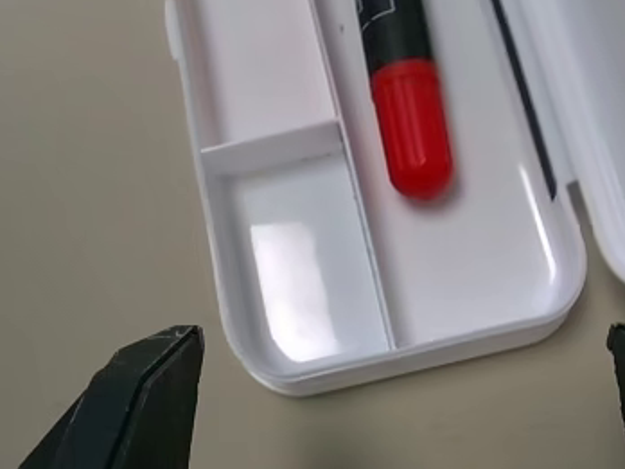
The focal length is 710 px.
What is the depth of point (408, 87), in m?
0.173
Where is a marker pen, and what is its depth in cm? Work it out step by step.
Location: (388, 4)
Opposite edges: (364, 42), (426, 31)
Size in pixels = √((426 - 364)² + (42 - 31)²) = 63 px
True size ≈ 1.6 cm
Depth = focal length · true size / size in pixels = 710 · 1.6 / 63 = 18.0 cm
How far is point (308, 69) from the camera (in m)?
0.189
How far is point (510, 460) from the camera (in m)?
0.163
